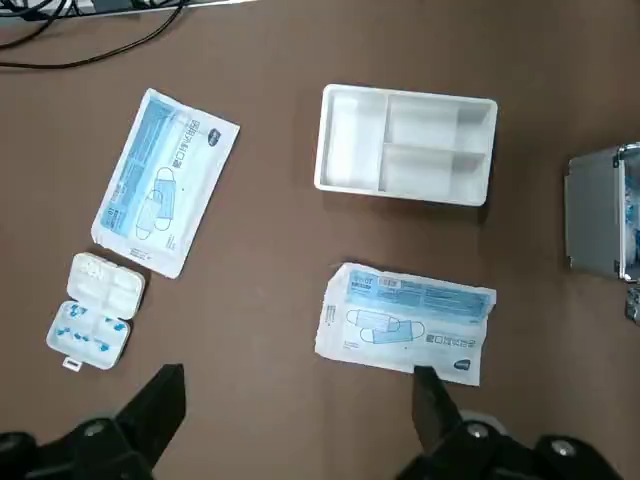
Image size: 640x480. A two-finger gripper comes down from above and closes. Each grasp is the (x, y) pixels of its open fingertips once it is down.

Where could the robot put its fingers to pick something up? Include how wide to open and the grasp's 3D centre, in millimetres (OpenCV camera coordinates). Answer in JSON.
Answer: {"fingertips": [[406, 112], [409, 89]], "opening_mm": 32, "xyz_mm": [122, -204, 546]}

